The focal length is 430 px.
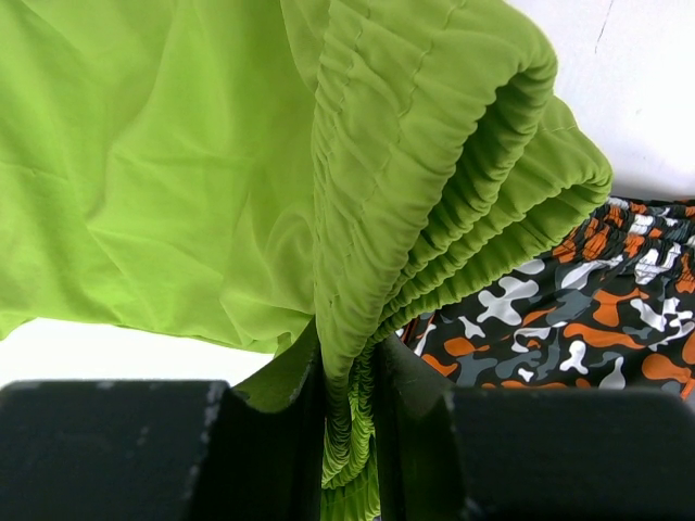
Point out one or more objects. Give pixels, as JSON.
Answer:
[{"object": "gathered elastic waistband", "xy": [456, 163]}]

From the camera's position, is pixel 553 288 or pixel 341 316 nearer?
pixel 341 316

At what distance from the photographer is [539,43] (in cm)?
9.1

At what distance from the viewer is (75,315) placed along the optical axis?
1.057 feet

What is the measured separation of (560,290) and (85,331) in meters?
0.346

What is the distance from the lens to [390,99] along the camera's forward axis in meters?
0.101

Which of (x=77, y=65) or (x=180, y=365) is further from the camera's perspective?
(x=180, y=365)

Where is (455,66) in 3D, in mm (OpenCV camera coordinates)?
(22, -42, 90)

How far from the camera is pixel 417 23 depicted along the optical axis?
0.312 ft

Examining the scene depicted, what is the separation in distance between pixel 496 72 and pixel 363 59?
0.034 m

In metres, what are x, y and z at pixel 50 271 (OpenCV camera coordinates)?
(-0.219, 0.006, 0.305)

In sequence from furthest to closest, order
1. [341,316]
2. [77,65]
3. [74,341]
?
[74,341] > [77,65] > [341,316]

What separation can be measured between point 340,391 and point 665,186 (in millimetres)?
317

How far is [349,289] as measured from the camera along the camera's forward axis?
111 mm

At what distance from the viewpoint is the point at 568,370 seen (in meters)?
0.388

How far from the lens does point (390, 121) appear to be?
10.2cm

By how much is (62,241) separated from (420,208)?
29.6 cm

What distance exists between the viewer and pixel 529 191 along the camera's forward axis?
11.5cm
